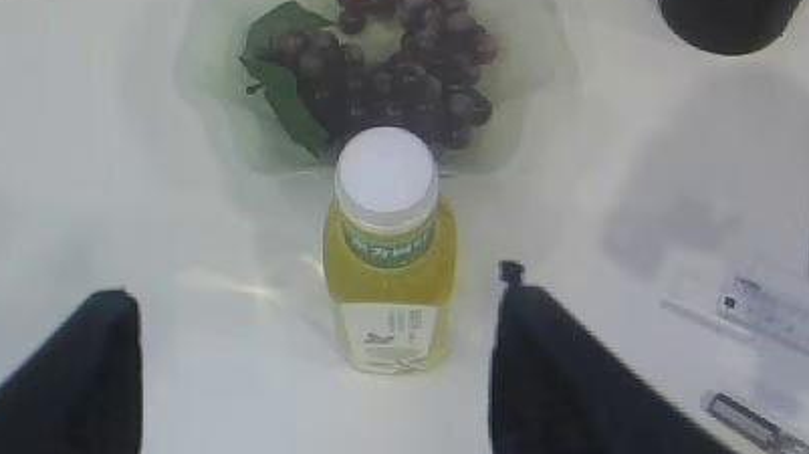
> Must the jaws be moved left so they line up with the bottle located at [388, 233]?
No.
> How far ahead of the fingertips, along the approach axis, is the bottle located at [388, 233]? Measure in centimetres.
24.8 centimetres.
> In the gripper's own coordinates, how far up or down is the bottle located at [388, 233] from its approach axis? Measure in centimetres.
Down 11.8 centimetres.
